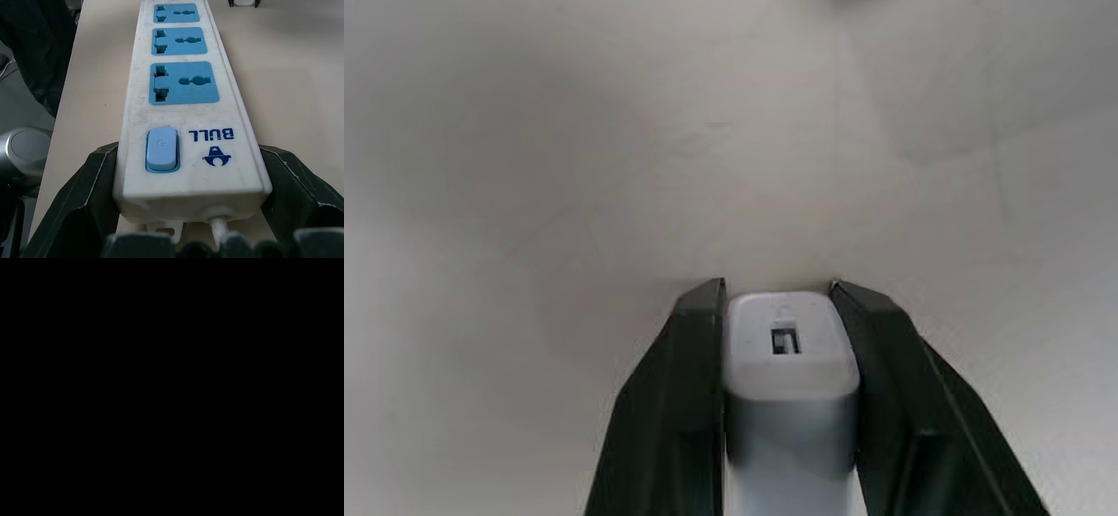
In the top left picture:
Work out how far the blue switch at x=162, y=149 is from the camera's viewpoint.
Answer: 7.6 cm.
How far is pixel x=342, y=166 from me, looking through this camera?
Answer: 11.2 cm.
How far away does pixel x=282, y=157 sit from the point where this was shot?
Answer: 7.2 cm.
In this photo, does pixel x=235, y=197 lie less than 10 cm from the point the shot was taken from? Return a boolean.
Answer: True
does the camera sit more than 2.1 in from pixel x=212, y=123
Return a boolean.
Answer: True
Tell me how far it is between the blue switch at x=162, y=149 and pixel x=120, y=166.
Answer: 1.6 cm.
